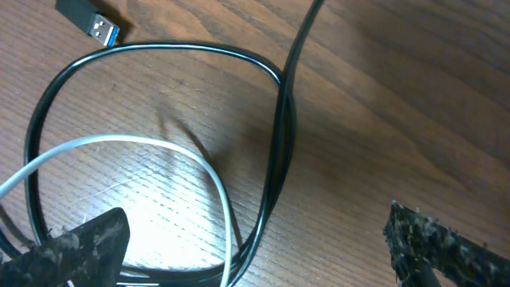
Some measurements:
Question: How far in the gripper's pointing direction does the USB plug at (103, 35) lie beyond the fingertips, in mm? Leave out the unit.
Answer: 74

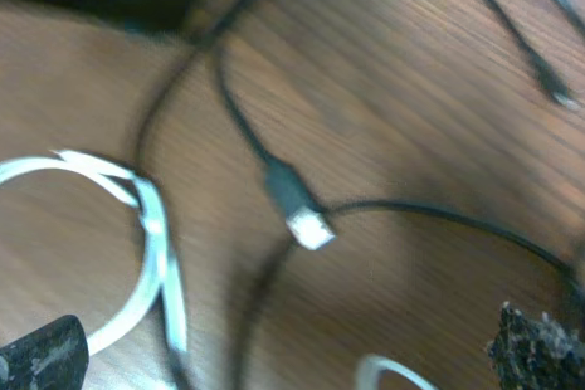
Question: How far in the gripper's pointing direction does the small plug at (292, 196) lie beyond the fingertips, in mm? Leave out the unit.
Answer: 96

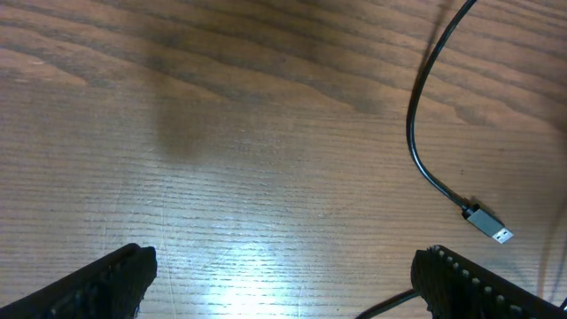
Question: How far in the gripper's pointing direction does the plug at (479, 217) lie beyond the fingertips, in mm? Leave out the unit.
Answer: 107

